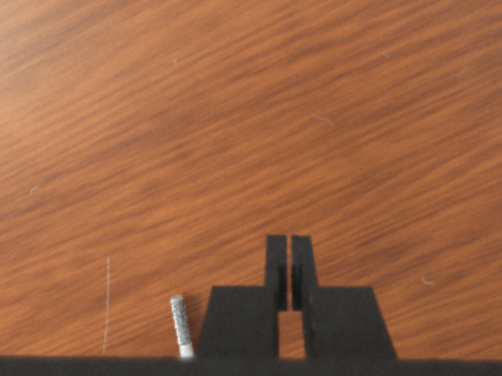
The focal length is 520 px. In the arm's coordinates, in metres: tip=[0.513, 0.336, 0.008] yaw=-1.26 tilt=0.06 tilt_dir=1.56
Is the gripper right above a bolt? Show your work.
Bolt: pixel (181, 326)
Going straight down, the gripper lands at: (295, 174)
Offset right in the image ≈ -0.052 m
Offset up in the image ≈ -0.071 m
Image right, in the arm's axes = (cos(yaw), sin(yaw)) = (cos(-1.26), sin(-1.26)) = (0.306, -0.952)
Image up, in the arm's axes = (-sin(yaw), cos(yaw)) = (0.952, 0.306)
Move = offset right × image right + offset up × image up = -0.052 × (0.306, -0.952) + (-0.071) × (0.952, 0.306) = (-0.084, 0.028) m
New position = tip + move = (0.513, 0.336) + (-0.084, 0.028) = (0.429, 0.364) m
Length of the move = √((-0.084)² + 0.028²) = 0.089 m
Lined up (within 0.02 m)? 0.089 ≥ 0.02, so no
